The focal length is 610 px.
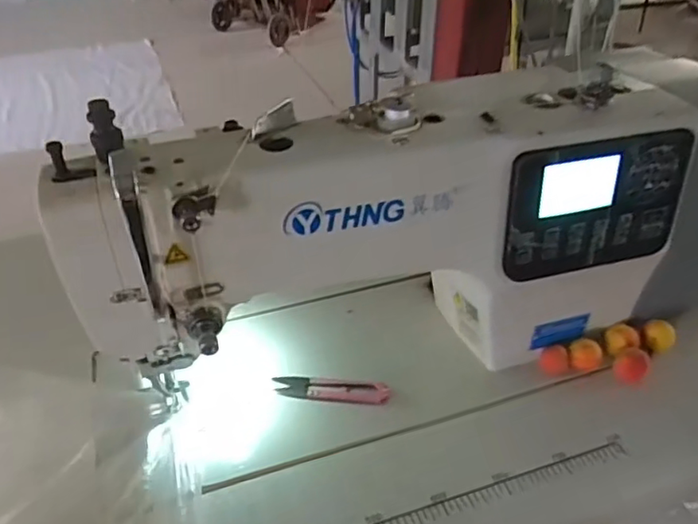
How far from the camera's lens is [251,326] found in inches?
23.10

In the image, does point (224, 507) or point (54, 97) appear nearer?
point (224, 507)

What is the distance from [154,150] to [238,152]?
5.8 centimetres

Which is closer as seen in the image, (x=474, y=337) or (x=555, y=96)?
(x=555, y=96)

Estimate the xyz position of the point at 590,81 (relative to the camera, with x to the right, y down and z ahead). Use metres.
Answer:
(0.172, -0.128, 0.440)

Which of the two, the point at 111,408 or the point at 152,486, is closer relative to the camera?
the point at 152,486

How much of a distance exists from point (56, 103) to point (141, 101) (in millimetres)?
347

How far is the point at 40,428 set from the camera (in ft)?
1.479

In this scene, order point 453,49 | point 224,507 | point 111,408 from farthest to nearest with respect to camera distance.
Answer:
point 453,49
point 111,408
point 224,507

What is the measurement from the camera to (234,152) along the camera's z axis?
397 millimetres

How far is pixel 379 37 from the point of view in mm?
1924

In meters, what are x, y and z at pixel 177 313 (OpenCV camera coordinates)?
(-0.115, 0.034, 0.405)

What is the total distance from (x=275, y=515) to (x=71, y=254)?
226 millimetres

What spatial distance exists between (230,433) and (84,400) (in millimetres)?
118

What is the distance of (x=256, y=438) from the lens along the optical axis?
493 mm

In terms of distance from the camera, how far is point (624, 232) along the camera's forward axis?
469 millimetres

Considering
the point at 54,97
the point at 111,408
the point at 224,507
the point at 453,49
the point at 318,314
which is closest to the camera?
the point at 224,507

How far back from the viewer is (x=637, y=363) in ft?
1.698

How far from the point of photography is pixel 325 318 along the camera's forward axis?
60.4 centimetres

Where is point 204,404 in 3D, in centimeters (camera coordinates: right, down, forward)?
(-12.3, 12.0, 51.2)

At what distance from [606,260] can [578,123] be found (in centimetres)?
11.3

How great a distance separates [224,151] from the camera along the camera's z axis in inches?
15.64

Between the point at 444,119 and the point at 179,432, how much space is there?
12.61 inches
